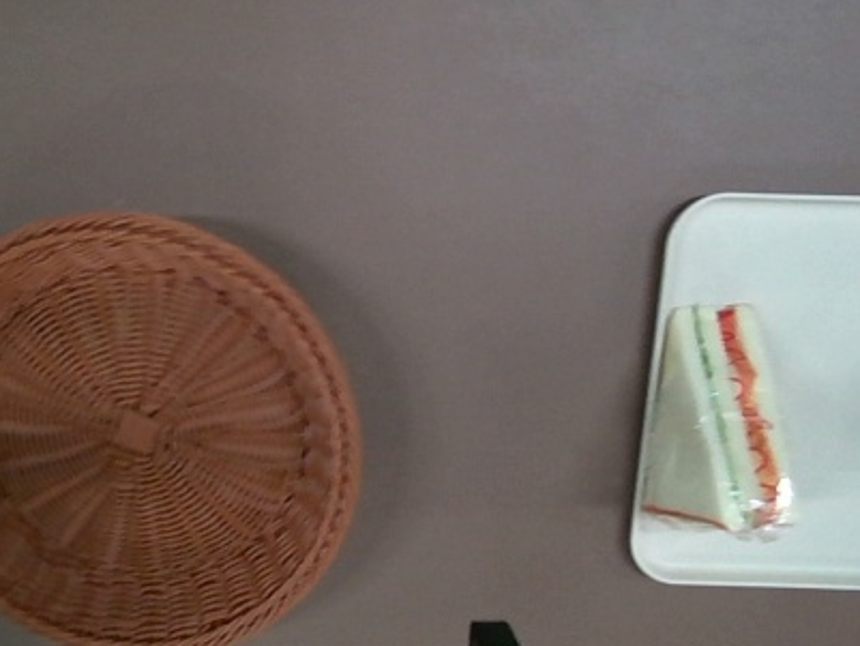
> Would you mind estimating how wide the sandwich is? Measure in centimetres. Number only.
7.6
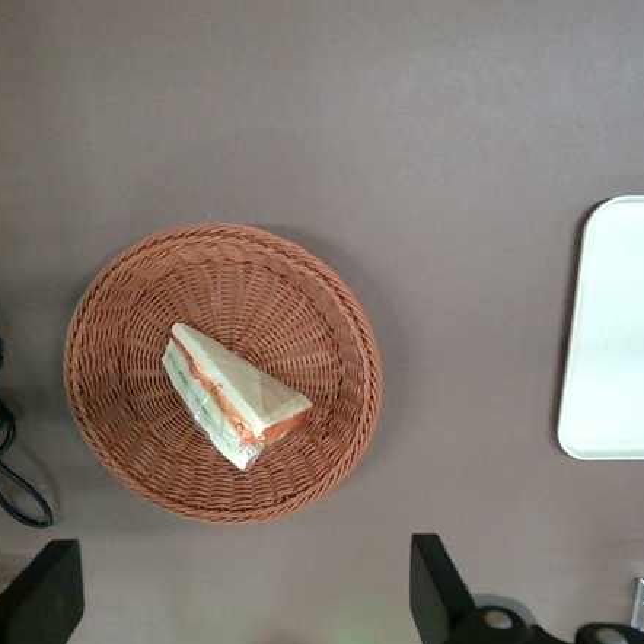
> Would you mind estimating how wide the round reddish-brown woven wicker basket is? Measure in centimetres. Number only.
29.3
